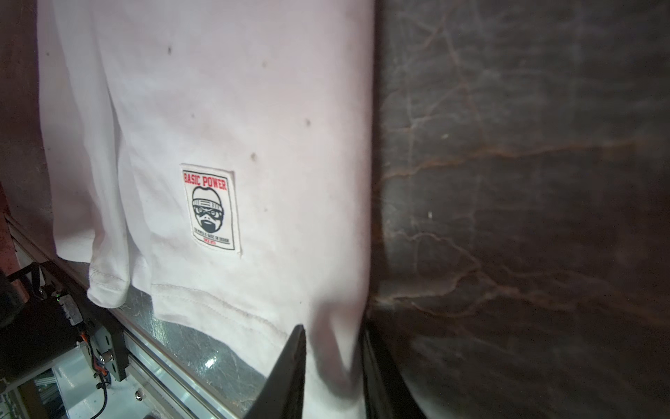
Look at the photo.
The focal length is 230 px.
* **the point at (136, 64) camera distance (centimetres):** 10.9
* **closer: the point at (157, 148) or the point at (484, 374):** point at (484, 374)
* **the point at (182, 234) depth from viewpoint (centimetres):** 12.9
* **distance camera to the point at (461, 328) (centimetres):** 7.5
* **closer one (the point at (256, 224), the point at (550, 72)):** point at (550, 72)
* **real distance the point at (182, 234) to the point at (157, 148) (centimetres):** 4.4
